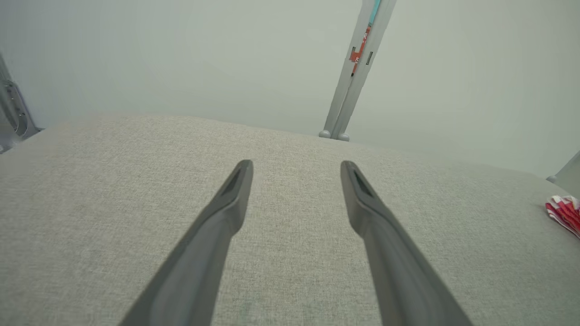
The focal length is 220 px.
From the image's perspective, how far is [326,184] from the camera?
292 mm

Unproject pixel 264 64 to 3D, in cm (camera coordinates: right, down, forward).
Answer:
(-7.3, -25.5, 61.2)

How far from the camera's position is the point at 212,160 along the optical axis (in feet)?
0.949

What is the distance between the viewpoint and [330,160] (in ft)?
1.137

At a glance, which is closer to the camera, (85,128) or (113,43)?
(85,128)

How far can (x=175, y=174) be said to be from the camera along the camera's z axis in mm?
257

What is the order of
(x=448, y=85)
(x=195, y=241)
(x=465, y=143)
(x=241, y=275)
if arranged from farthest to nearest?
(x=465, y=143) > (x=448, y=85) > (x=241, y=275) > (x=195, y=241)

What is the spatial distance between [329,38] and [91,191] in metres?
0.586

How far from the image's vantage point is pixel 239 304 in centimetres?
16.4

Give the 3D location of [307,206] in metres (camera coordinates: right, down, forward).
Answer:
(0.020, 0.059, 0.254)

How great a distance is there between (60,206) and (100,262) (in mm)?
85

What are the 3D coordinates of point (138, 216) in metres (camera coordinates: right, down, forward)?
(-0.144, 0.058, 0.205)

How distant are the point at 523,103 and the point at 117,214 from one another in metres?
1.069

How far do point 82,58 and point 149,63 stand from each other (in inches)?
7.58

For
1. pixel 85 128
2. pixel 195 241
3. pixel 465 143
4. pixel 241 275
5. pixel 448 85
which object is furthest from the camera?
pixel 465 143

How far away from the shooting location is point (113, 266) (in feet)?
0.546

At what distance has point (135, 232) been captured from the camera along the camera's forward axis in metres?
0.191

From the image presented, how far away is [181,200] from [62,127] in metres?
0.252

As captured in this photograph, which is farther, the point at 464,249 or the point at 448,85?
the point at 448,85

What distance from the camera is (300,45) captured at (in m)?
0.587

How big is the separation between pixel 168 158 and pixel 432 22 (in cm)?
69.3

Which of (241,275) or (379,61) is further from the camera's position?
(379,61)

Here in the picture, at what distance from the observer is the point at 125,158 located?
265 mm
